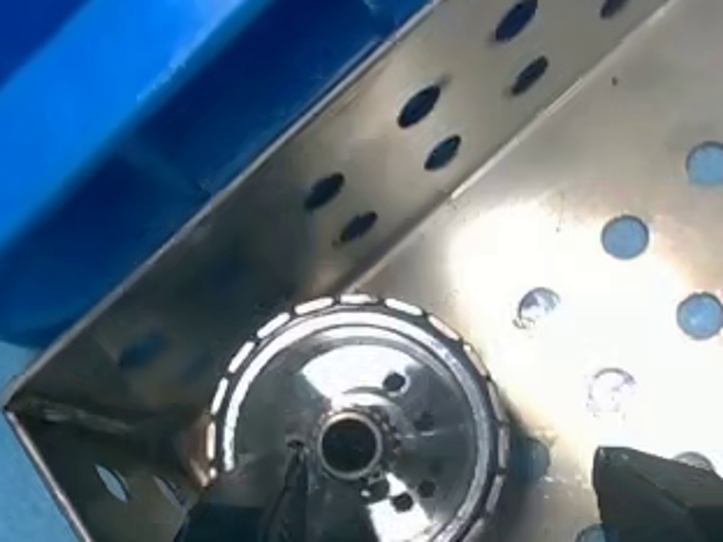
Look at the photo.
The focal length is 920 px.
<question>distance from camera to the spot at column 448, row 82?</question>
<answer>~13 centimetres</answer>
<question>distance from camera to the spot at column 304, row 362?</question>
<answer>~13 centimetres</answer>
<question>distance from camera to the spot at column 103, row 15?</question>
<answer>~9 centimetres</answer>
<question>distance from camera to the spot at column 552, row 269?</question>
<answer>~15 centimetres</answer>
